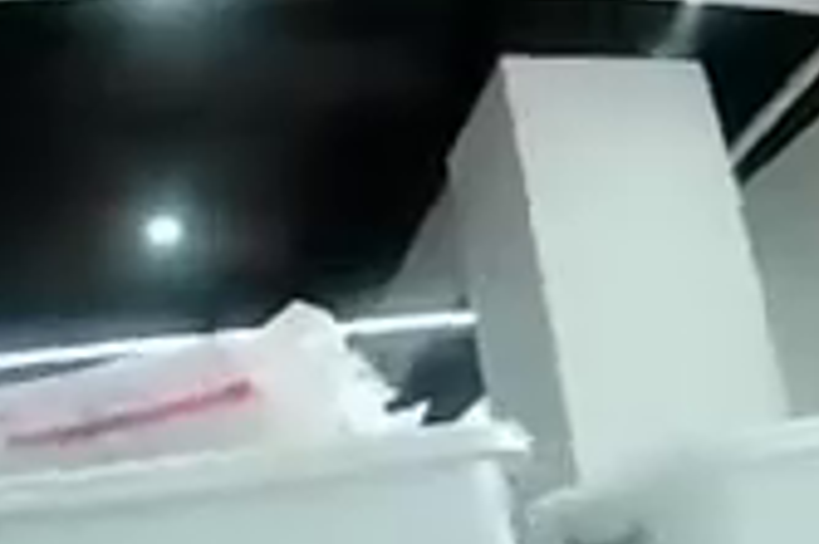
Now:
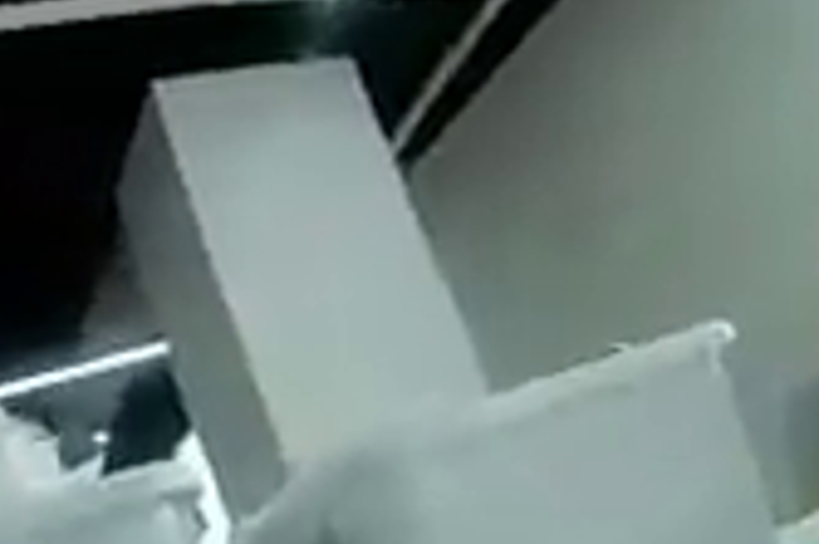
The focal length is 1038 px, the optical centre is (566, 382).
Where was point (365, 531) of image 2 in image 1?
[668, 529]
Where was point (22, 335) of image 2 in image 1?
[330, 281]
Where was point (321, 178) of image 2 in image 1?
[656, 178]
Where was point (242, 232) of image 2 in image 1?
[570, 218]
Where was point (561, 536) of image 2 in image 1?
out of view
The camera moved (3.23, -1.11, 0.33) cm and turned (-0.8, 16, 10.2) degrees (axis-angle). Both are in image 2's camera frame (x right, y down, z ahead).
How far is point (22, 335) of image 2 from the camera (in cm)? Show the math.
In image 1: (330, 281)
Lens distortion: too large to triangulate
Depth by eye: about 442.5 cm
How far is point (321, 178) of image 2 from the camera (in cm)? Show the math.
In image 1: (656, 178)
Lens distortion: small
Corrected for the turn = (656, 178) rotated by (0.8, -16, -10.2) degrees = (325, 172)
Disparity in y = 172 - 178 = -6 px, too small to triangulate
Depth by eye: about 319.9 cm
